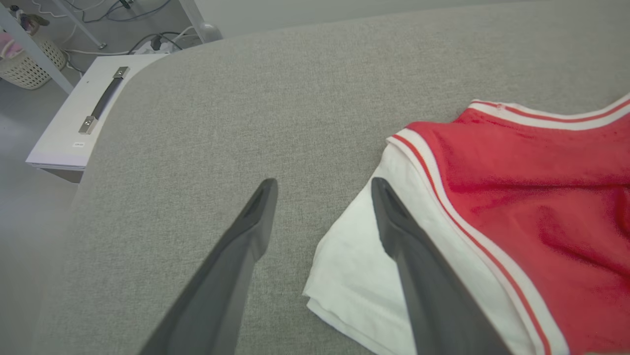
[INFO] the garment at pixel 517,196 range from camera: 157 mm
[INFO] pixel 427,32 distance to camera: 258 mm
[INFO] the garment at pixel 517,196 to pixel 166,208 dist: 263 mm
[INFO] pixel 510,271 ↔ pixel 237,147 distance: 212 mm
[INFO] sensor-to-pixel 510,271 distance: 133 mm
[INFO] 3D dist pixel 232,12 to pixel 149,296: 532 mm
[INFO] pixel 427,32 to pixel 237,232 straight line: 291 mm
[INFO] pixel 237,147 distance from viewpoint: 212 mm
